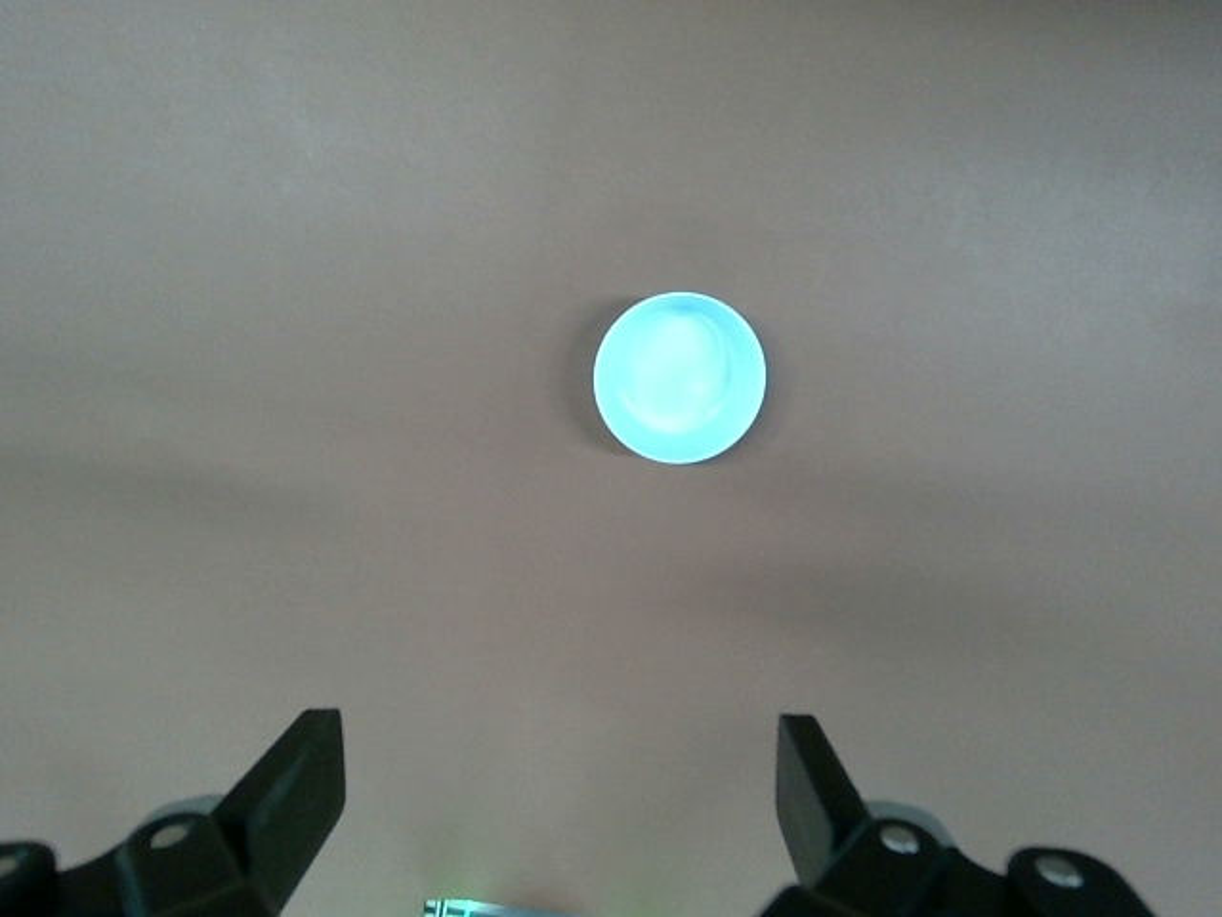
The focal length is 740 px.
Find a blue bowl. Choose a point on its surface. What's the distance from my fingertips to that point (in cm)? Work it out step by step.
Where the fingertips would meet: pixel (567, 730), depth ≈ 16.4 cm
Blue bowl: pixel (678, 377), depth ≈ 55.4 cm
Forward = object depth − fingertip depth = 55.4 − 16.4 = 39.0 cm
Right of the fingertips ≈ 5.8 cm
Down from the fingertips ≈ -12.3 cm
Straight-line distance = √(forward² + right² + down²) = √(39.0² + 5.8² + (-12.3)²) = 41.3 cm
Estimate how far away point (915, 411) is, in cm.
56.2
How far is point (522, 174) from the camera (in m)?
0.519
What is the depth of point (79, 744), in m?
0.625
